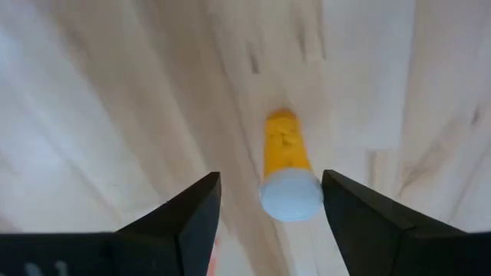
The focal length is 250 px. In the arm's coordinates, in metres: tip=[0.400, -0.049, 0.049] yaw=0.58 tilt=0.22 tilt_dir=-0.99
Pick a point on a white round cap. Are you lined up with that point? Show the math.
White round cap: at (290, 192)
Spot straight below the gripper: (271, 181)
Error right in the picture ≈ 0.006 m
Error up in the picture ≈ 0.003 m
Picture right, in the arm's axes = (cos(yaw), sin(yaw)) = (cos(0.58), sin(0.58)) = (0.836, 0.548)
Picture up, in the arm's axes = (-sin(yaw), cos(yaw)) = (-0.548, 0.836)
Move = error right · picture right + error up · picture up = 0.006 · (0.836, 0.548) + 0.003 · (-0.548, 0.836) = (0.003, 0.006) m
Target = tip + move = (0.400, -0.049) + (0.003, 0.006) = (0.403, -0.043) m
Distance to move = √(0.003² + 0.006²) = 0.007 m
Lined up (within 0.02 m)? 0.007 < 0.02, so yes
